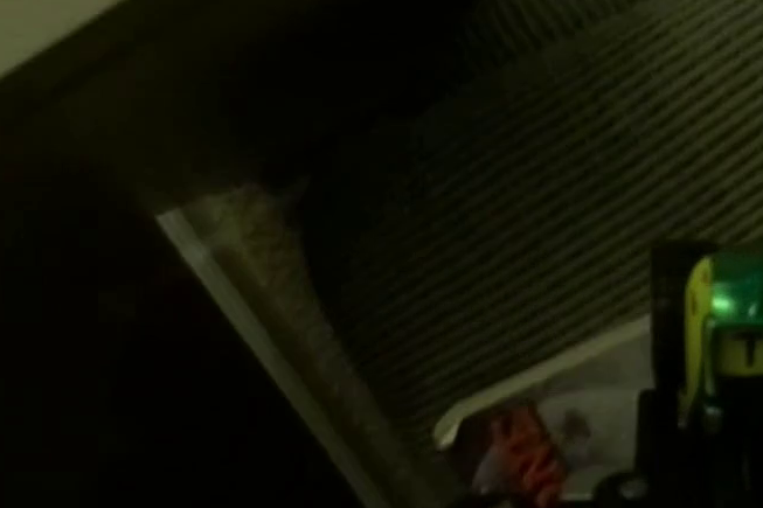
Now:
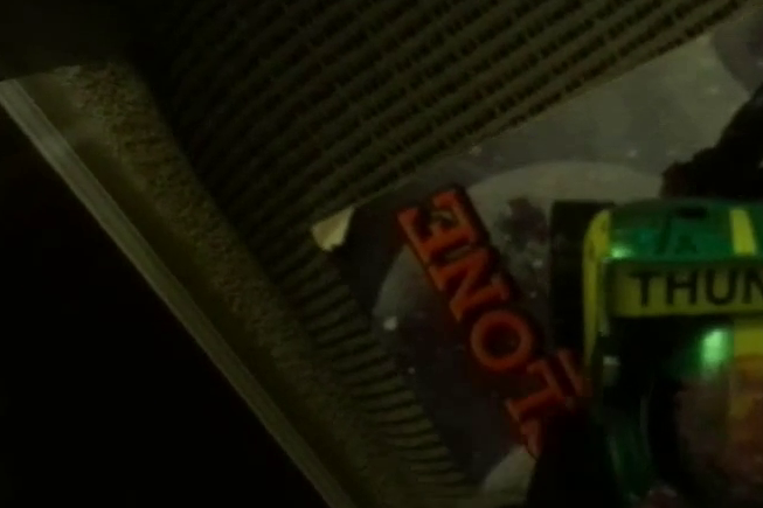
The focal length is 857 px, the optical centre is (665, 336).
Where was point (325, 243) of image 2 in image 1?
[442, 441]
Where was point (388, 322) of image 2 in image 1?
[482, 489]
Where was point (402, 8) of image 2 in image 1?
[497, 270]
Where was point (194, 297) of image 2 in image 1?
[302, 382]
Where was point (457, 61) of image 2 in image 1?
[533, 303]
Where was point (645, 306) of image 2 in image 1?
moved
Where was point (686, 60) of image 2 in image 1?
hidden
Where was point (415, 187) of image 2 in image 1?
[502, 404]
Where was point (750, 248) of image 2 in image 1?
moved
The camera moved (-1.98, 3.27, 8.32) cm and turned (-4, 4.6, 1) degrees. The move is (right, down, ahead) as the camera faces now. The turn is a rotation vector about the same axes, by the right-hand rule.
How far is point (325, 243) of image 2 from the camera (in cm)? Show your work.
Same point in image 1: (442, 441)
Lens distortion: small
Without the rotation = (442, 441) rotated by (4, -4.6, -1) degrees = (370, 387)
Disparity in y = 387 - 243 = 144 px
Pixels from centre = 387 - 336 = 51 px
Depth = (focal length × move down - pixels from centre × move ahead) / disparity = (857 × 3.27 - 51 × 8.32) / 144 = (2802.39 - 424.32) / 144 = 2378.07 / 144 = 16.5 cm
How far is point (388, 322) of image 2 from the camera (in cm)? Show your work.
Same point in image 1: (482, 489)
Lens distortion: small
Without the rotation = (482, 489) rotated by (4, -4.6, -1) degrees = (413, 434)
Disparity in y = 434 - 322 = 112 px
Pixels from centre = 434 - 336 = 98 px
Depth = (focal length × move down - pixels from centre × move ahead) / disparity = (857 × 3.27 - 98 × 8.32) / 112 = (2802.39 - 815.36) / 112 = 1987.03 / 112 = 17.7 cm
